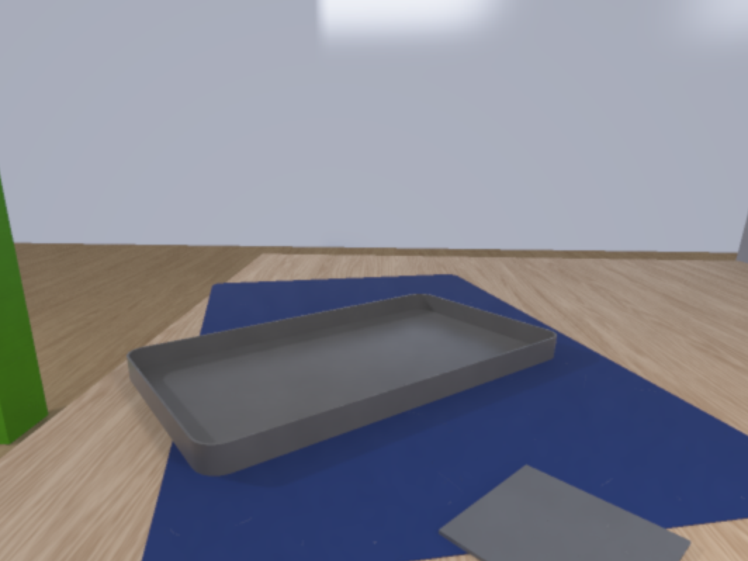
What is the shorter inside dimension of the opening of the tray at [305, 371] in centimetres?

21 cm

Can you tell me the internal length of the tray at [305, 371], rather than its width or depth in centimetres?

40 cm

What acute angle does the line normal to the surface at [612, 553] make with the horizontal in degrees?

90°

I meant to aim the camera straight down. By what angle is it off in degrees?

77°

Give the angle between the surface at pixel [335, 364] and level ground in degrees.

0°

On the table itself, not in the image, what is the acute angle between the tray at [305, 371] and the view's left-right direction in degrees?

39°

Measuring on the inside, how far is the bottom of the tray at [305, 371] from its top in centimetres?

2 cm

